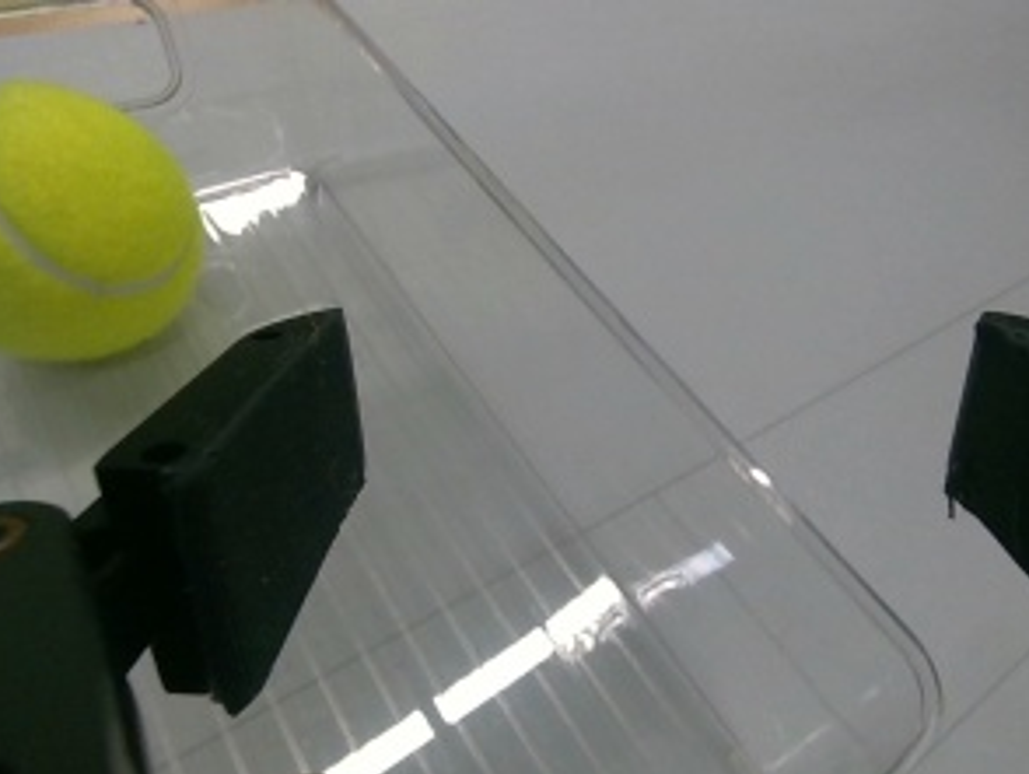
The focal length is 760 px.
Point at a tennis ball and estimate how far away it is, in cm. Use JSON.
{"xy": [29, 194], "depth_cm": 16.4}
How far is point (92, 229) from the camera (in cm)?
17.3
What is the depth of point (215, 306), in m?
0.23
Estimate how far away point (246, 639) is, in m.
0.08
